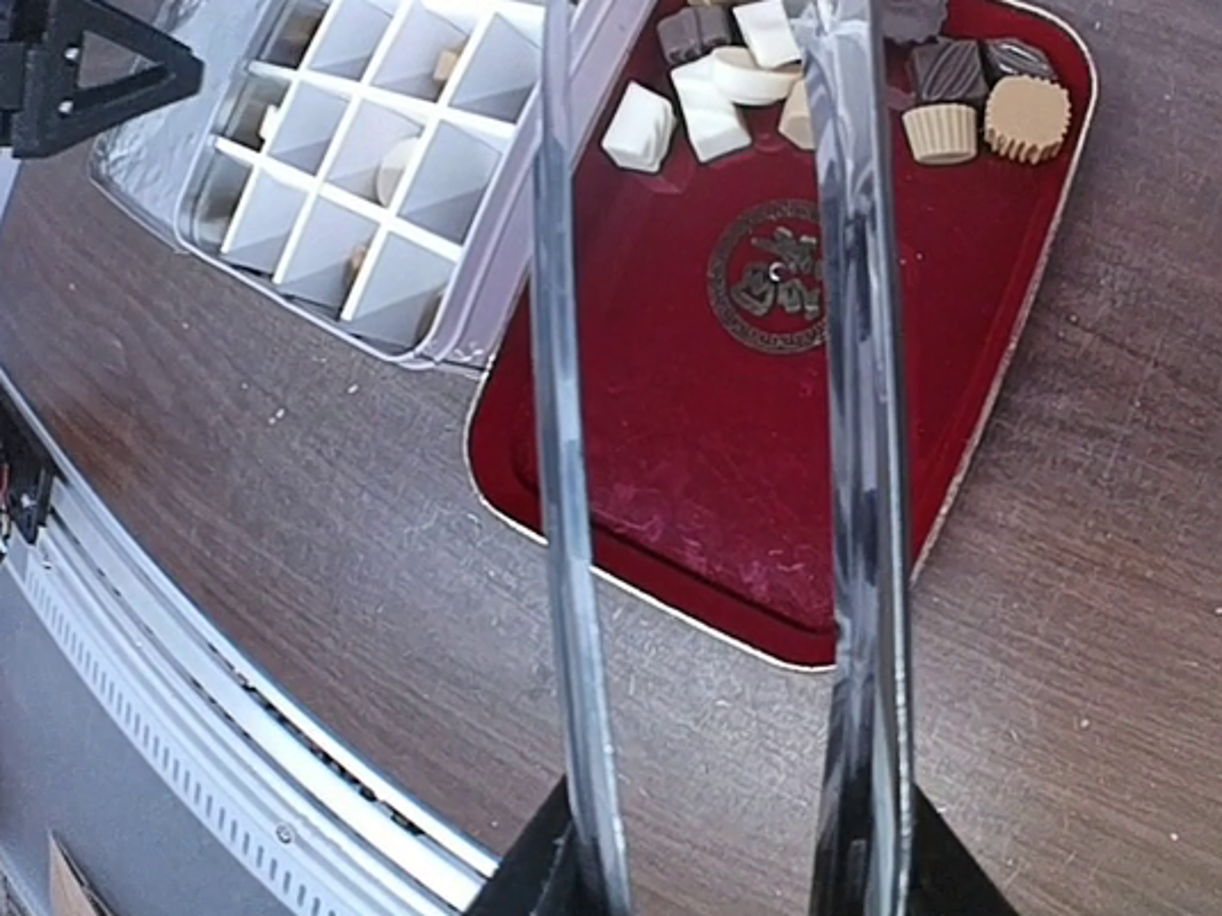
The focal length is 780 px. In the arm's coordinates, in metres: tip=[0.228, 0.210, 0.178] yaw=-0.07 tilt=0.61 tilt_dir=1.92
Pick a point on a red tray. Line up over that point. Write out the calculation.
Red tray: pixel (704, 426)
Where the gripper would land: (869, 611)
Error right in the image ≈ -0.056 m
Error up in the image ≈ 0.065 m
Image right, in the arm's axes = (cos(yaw), sin(yaw)) = (cos(-0.07), sin(-0.07)) = (0.998, -0.070)
Image up, in the arm's axes = (-sin(yaw), cos(yaw)) = (0.070, 0.998)
Move = error right × image right + error up × image up = -0.056 × (0.998, -0.070) + 0.065 × (0.070, 0.998) = (-0.051, 0.069) m
New position = tip + move = (0.228, 0.210) + (-0.051, 0.069) = (0.177, 0.279) m
Length of the move = √((-0.051)² + 0.069²) = 0.086 m
Already lined up (within 0.02 m)? 0.086 ≥ 0.02, so no
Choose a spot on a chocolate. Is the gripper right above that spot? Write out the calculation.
Chocolate: pixel (949, 74)
Where the gripper would land: (869, 611)
Error right in the image ≈ 0.038 m
Error up in the image ≈ 0.178 m
Image right, in the arm's axes = (cos(yaw), sin(yaw)) = (cos(-0.07), sin(-0.07)) = (0.998, -0.070)
Image up, in the arm's axes = (-sin(yaw), cos(yaw)) = (0.070, 0.998)
Move = error right × image right + error up × image up = 0.038 × (0.998, -0.070) + 0.178 × (0.070, 0.998) = (0.050, 0.175) m
New position = tip + move = (0.228, 0.210) + (0.050, 0.175) = (0.278, 0.385) m
Length of the move = √(0.050² + 0.175²) = 0.182 m
Lined up (within 0.02 m)? 0.182 ≥ 0.02, so no
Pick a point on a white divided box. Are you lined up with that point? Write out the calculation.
White divided box: pixel (400, 44)
Where the gripper would land: (869, 611)
Error right in the image ≈ -0.168 m
Error up in the image ≈ 0.218 m
Image right, in the arm's axes = (cos(yaw), sin(yaw)) = (cos(-0.07), sin(-0.07)) = (0.998, -0.070)
Image up, in the arm's axes = (-sin(yaw), cos(yaw)) = (0.070, 0.998)
Move = error right × image right + error up × image up = -0.168 × (0.998, -0.070) + 0.218 × (0.070, 0.998) = (-0.152, 0.229) m
New position = tip + move = (0.228, 0.210) + (-0.152, 0.229) = (0.076, 0.439) m
Length of the move = √((-0.152)² + 0.229²) = 0.275 m
Lined up (within 0.02 m)? 0.275 ≥ 0.02, so no
